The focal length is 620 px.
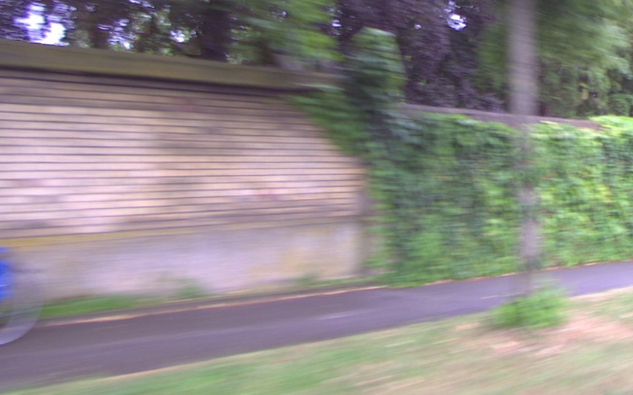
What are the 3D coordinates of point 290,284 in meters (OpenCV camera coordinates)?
(-0.30, 1.05, 7.94)

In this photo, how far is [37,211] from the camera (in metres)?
6.64

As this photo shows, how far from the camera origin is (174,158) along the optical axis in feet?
23.9

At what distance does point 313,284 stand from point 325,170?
4.80ft

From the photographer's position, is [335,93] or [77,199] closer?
[77,199]

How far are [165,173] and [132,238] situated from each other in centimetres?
77

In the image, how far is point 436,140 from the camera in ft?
29.8

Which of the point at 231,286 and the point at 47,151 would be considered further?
the point at 231,286

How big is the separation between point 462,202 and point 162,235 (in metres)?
4.38

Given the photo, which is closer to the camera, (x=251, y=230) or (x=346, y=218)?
(x=251, y=230)

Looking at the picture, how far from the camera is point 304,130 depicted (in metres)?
8.10

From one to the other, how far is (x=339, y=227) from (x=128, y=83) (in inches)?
120

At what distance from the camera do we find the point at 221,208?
7.55 metres

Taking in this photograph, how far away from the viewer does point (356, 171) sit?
8.48m

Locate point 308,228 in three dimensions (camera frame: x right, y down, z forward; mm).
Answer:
(-87, 387, 8088)

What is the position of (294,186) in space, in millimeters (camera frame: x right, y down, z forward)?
(-263, -135, 8049)

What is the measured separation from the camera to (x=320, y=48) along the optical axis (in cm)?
780

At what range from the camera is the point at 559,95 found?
16.5 metres

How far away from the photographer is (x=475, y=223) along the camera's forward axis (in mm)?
9342

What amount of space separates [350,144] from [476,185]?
2.27 metres

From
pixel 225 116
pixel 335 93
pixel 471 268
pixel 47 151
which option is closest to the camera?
pixel 47 151

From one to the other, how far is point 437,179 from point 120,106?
433 centimetres

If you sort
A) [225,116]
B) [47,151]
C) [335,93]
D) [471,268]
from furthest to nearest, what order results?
1. [471,268]
2. [335,93]
3. [225,116]
4. [47,151]
